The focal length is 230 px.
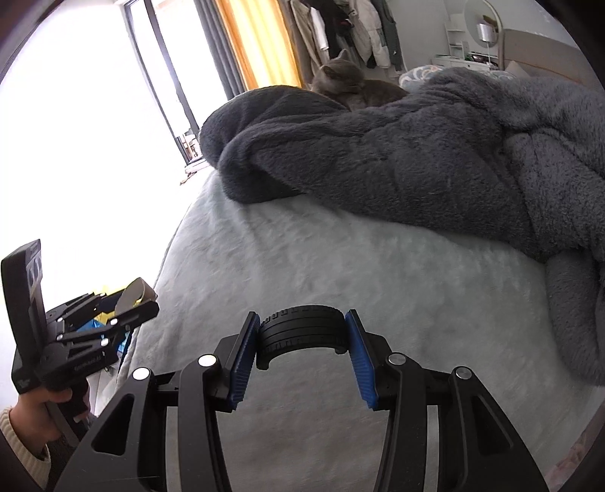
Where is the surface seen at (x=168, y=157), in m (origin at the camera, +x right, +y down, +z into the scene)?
(-1.268, -0.923, 1.799)

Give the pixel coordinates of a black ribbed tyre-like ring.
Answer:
[300, 327]

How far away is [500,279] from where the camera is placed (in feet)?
0.546

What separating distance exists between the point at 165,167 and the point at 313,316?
2211 mm

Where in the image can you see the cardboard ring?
(130, 293)

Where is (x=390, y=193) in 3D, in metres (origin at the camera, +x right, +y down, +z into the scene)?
(0.100, -0.069, 0.241)

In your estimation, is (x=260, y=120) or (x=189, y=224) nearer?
(x=260, y=120)

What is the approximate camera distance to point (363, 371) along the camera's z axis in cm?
7.9

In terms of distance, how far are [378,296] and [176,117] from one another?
253.1cm

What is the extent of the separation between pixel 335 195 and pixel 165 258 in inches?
11.39

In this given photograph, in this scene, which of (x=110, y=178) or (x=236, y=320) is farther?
(x=110, y=178)

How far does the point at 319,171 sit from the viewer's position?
0.269 m

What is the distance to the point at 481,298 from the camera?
0.161 metres

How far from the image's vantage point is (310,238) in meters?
0.278

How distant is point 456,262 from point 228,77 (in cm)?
196.2

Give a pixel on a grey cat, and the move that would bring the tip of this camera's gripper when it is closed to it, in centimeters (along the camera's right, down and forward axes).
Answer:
(348, 83), offset (11.4, -46.4, 32.6)

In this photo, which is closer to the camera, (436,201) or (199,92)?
(436,201)

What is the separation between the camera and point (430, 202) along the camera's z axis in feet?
0.719

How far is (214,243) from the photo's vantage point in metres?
0.306

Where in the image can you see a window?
[192,56]

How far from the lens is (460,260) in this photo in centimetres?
19.9
